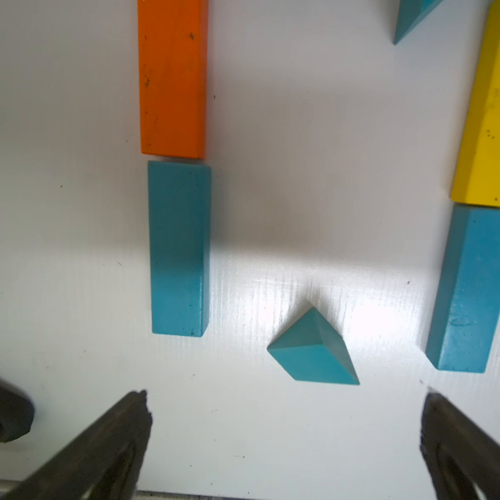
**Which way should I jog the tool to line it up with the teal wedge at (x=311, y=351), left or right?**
Aligning the TCP with the teal wedge at (x=311, y=351) requires a shift to the right.

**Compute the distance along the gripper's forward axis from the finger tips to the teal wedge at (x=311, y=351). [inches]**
Looking down the gripper's axis, the fingertips are behind the teal wedge at (x=311, y=351) by 1.7 inches.

